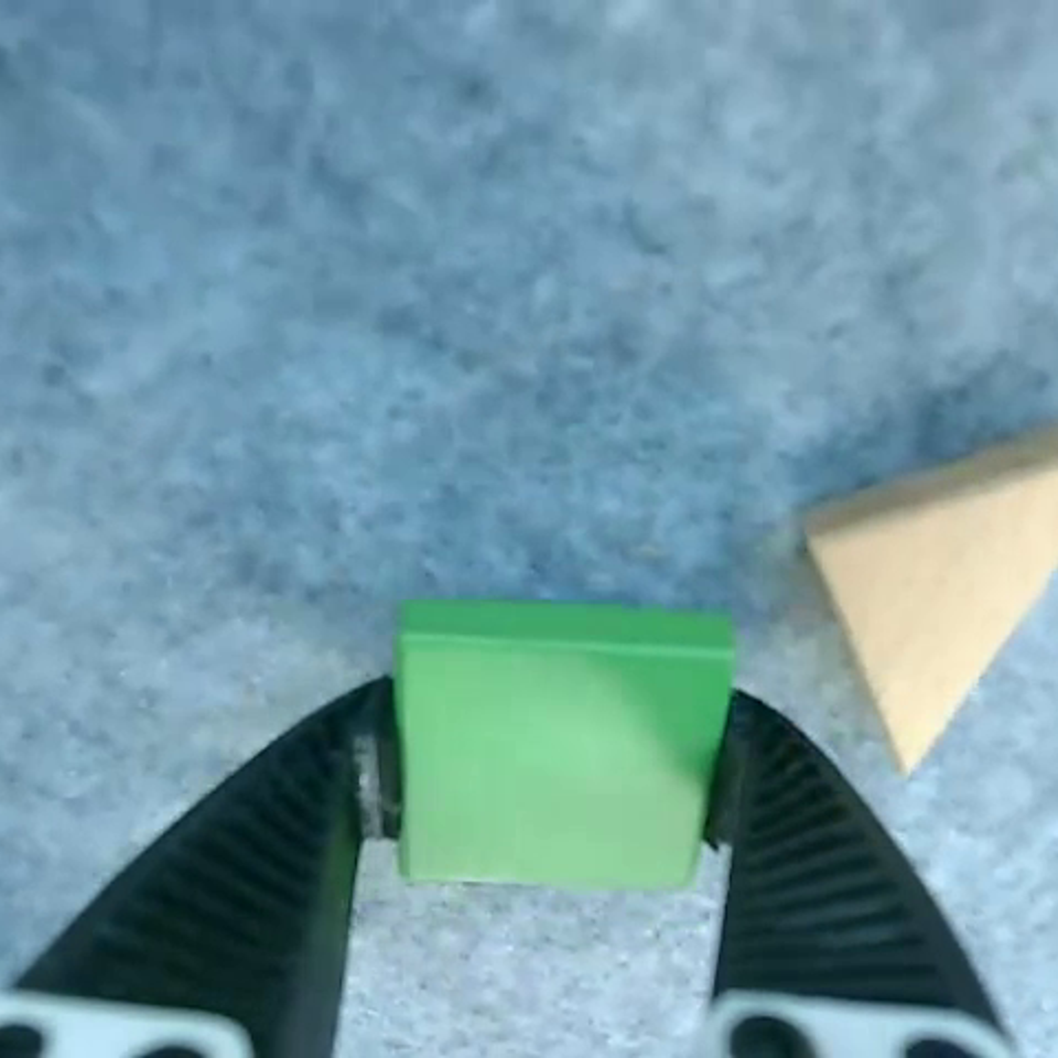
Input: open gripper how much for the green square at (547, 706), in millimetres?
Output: 35 mm.
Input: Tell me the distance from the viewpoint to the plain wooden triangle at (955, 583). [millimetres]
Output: 109 mm.
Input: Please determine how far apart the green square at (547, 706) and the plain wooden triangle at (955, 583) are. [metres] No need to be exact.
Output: 0.05 m.
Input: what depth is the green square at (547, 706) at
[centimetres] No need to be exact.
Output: 11 cm.
